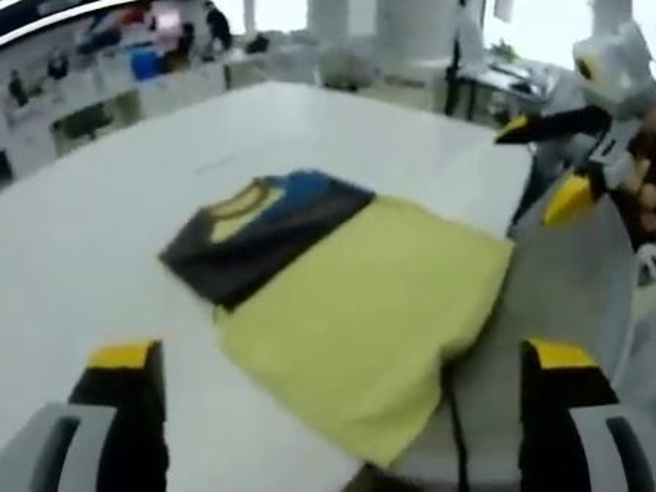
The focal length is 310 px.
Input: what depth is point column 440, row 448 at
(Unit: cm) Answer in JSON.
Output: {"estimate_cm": 21.6}
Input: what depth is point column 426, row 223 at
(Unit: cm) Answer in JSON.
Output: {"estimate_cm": 46.6}
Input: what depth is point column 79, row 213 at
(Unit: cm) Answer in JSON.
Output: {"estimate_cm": 49.4}
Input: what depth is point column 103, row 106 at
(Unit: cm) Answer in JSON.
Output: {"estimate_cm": 228.8}
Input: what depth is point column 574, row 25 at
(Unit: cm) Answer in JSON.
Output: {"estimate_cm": 227.8}
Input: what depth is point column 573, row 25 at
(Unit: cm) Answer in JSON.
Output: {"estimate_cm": 229.1}
